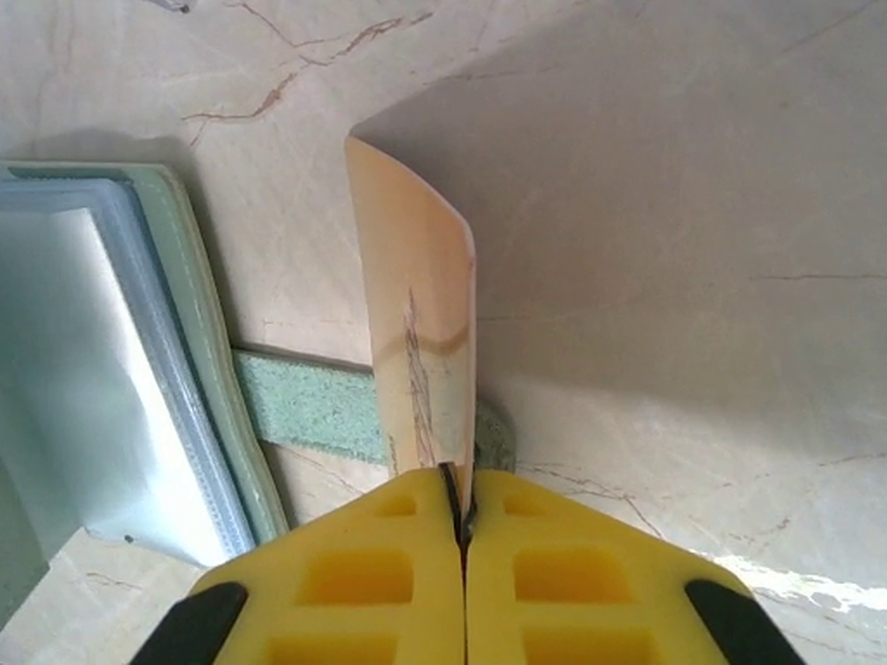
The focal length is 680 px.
[request] Hey, can you tell whether the gripper is left or right of the card holder near x=82, y=336 in this picture?
[reply] right
[request] Which horizontal direction does the card holder near x=82, y=336 take toward the yellow-orange credit card near x=418, y=328 in this image, right or left?
[reply] right
[request] I need the gripper to get closer to the yellow-orange credit card near x=418, y=328. In the image, should it go down or up?
[reply] up
